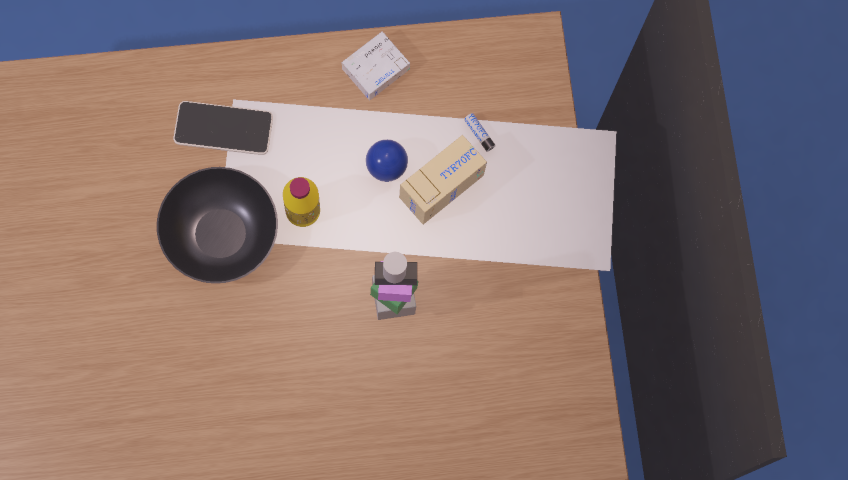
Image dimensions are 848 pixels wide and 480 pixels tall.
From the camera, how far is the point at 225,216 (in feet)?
7.915

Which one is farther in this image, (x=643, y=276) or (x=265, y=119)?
(x=643, y=276)

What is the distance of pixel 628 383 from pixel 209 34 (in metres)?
1.144

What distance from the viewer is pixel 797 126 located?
3.255 m

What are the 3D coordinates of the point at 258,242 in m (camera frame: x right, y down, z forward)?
(-0.258, 0.004, 2.391)

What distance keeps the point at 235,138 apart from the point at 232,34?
0.869 m

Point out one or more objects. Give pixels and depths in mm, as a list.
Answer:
- box [442,179]: 2369 mm
- cylinder [394,267]: 2151 mm

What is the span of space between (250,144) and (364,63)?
22.4cm

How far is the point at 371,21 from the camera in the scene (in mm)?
3278

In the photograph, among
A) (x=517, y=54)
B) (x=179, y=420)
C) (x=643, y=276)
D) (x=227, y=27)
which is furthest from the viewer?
(x=227, y=27)

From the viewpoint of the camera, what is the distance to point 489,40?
251.0 cm

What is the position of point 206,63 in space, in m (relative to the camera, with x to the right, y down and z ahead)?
(-0.352, -0.286, 2.481)

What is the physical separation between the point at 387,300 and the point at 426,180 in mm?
211

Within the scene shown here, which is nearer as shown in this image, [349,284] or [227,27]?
[349,284]

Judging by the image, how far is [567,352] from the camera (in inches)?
93.81

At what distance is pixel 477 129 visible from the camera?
245.1 cm

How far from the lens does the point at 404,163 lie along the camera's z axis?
2398 millimetres

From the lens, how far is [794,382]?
3.114 m
